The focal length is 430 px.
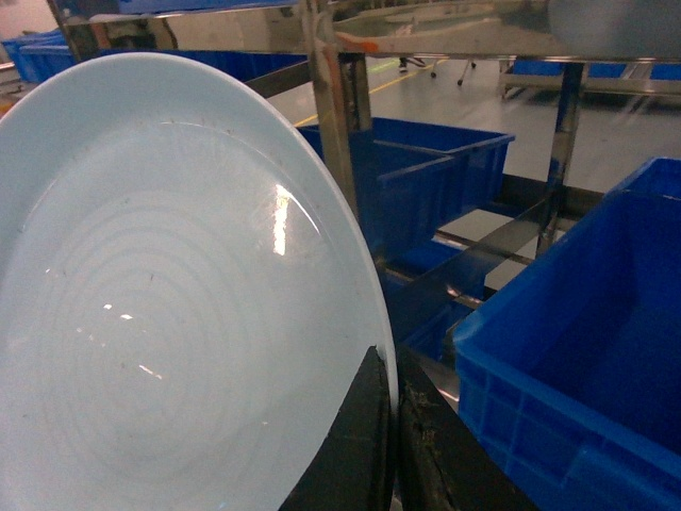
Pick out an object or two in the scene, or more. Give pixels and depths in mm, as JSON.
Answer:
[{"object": "crate", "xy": [574, 362], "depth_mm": 563}]

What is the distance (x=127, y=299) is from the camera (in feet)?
0.440

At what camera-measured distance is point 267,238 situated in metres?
0.116

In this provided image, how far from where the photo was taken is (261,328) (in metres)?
0.118

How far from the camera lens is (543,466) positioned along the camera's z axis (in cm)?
31.8

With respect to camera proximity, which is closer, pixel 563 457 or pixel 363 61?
pixel 563 457

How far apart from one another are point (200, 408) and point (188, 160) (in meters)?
0.073

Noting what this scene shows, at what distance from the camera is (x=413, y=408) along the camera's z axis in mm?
78

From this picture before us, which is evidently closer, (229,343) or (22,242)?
(229,343)

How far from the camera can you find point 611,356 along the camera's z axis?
571 millimetres

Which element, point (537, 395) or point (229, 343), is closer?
point (229, 343)

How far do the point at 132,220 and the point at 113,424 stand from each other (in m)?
0.064

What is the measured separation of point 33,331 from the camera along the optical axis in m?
0.145

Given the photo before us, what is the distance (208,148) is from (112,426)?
91 millimetres

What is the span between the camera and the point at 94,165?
0.140m

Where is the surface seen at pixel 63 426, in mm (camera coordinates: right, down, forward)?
(-92, 52, 138)

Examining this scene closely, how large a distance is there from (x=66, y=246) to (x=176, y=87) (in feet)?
0.232

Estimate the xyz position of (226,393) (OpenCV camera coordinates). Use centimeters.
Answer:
(-3.4, 3.6, 12.0)
